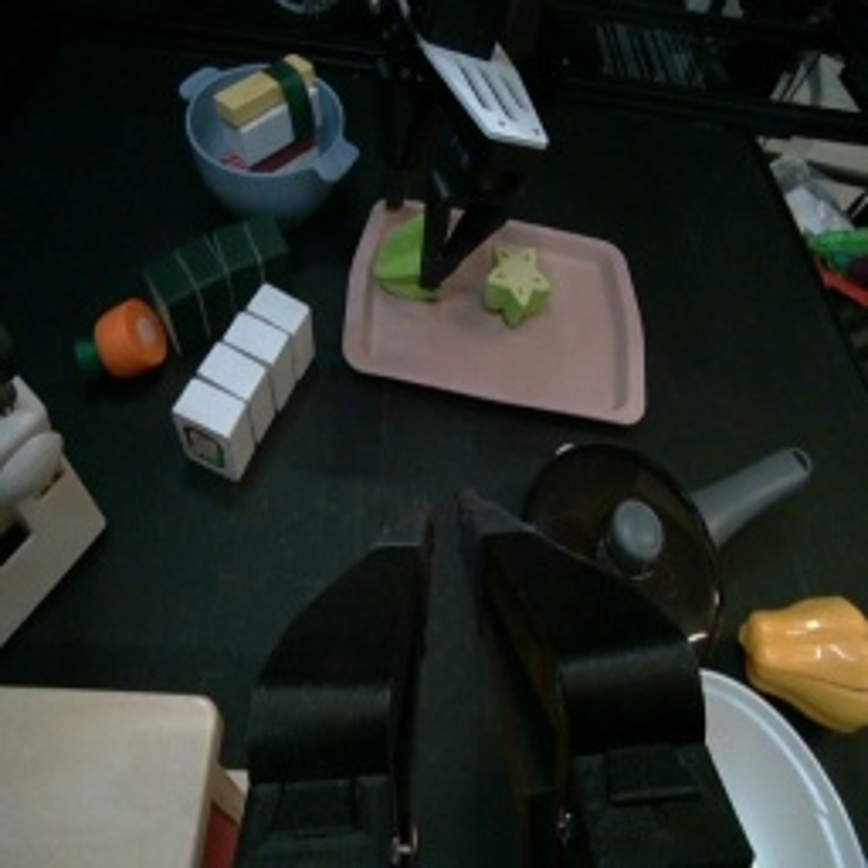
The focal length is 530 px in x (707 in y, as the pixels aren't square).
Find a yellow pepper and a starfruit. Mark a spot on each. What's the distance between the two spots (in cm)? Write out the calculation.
Yellow pepper: pixel (818, 645), depth ≈ 26.0 cm
Starfruit: pixel (520, 286), depth ≈ 36.3 cm
Difference across the image ≈ 20.3 cm
Depth difference = 36.3 - 26.0 = 10.3 cm
Total distance = sqrt(difference across the image^2 + depth difference^2) = sqrt(20.3^2 + 10.3^2) = 22.8 cm
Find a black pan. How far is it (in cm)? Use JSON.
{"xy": [628, 530], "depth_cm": 25.3}
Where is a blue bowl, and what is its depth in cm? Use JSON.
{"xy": [266, 194], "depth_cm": 36.6}
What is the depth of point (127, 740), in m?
0.156
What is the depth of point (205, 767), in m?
0.154
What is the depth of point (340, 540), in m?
0.303
